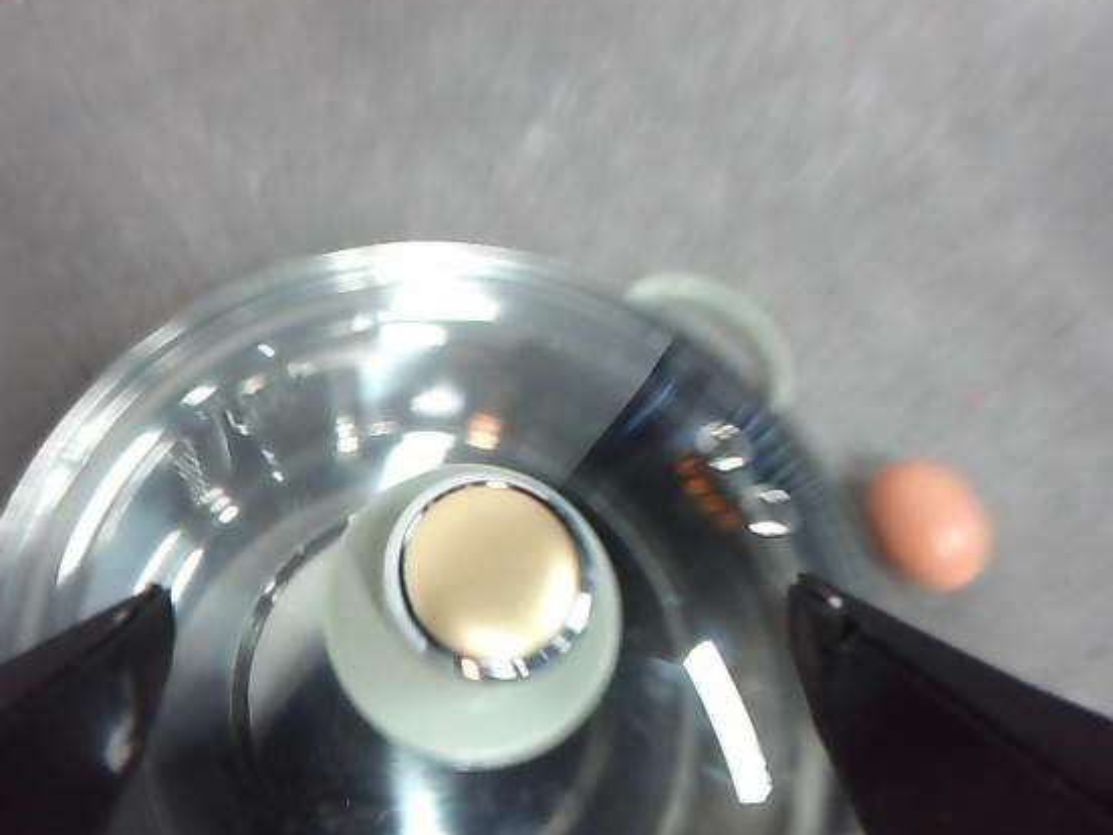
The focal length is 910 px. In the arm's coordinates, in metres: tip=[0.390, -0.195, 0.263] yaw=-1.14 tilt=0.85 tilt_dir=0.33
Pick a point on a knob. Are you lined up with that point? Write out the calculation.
Knob: pixel (490, 608)
Going straight down, the gripper lands at: (441, 718)
Gap right in the picture ≈ 0.008 m
Gap up in the picture ≈ 0.018 m
Picture right, in the arm's axes = (cos(yaw), sin(yaw)) = (cos(-1.14), sin(-1.14)) = (0.418, -0.909)
Picture up, in the arm's axes = (-sin(yaw), cos(yaw)) = (0.909, 0.418)
Move = gap right × picture right + gap up × picture up = 0.008 × (0.418, -0.909) + 0.018 × (0.909, 0.418) = (0.020, 0.000) m
Target = tip + move = (0.390, -0.195) + (0.020, 0.000) = (0.410, -0.195) m
Length of the move = √(0.020² + 0.000²) = 0.02000 m
Lined up (within 0.02 m)? 0.02000 ≥ 0.02, so no
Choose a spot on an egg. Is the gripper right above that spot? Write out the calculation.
Egg: pixel (928, 525)
Going straight down, the gripper lands at: (441, 718)
Gap right in the picture ≈ 0.218 m
Gap up in the picture ≈ 0.109 m
Picture right, in the arm's axes = (cos(yaw), sin(yaw)) = (cos(-1.14), sin(-1.14)) = (0.418, -0.909)
Picture up, in the arm's axes = (-sin(yaw), cos(yaw)) = (0.909, 0.418)
Move = gap right × picture right + gap up × picture up = 0.218 × (0.418, -0.909) + 0.109 × (0.909, 0.418) = (0.190, -0.153) m
Target = tip + move = (0.390, -0.195) + (0.190, -0.153) = (0.580, -0.348) m
Length of the move = √(0.190² + (-0.153)²) = 0.244 m
Lined up (within 0.02 m)? 0.244 ≥ 0.02, so no
